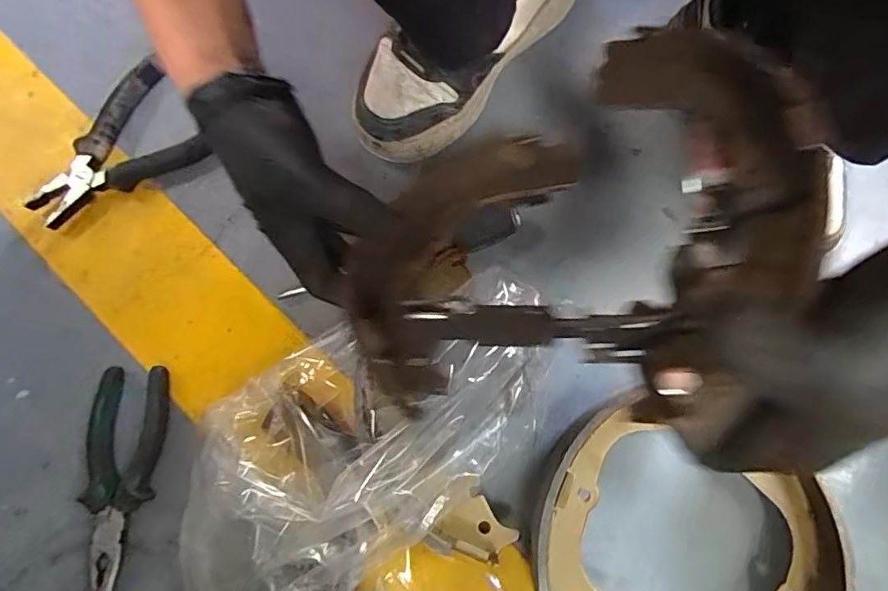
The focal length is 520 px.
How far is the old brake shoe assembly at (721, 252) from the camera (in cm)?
30.9
